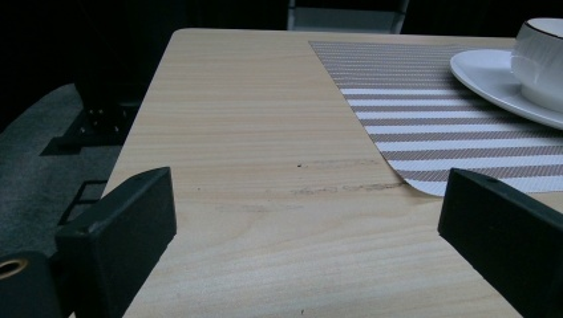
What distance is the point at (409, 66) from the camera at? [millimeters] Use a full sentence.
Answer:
From the lens, the point at (409, 66) is about 351 mm away.
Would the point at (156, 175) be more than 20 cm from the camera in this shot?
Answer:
no
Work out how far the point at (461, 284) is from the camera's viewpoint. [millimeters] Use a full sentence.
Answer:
Seen from the camera, the point at (461, 284) lies at a depth of 136 mm.
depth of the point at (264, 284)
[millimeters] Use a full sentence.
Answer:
The estimated depth of the point at (264, 284) from the camera is 130 mm.
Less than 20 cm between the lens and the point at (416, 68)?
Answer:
no
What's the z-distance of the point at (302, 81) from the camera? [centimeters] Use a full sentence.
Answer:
The point at (302, 81) lies at roughly 30.0 cm from the camera.
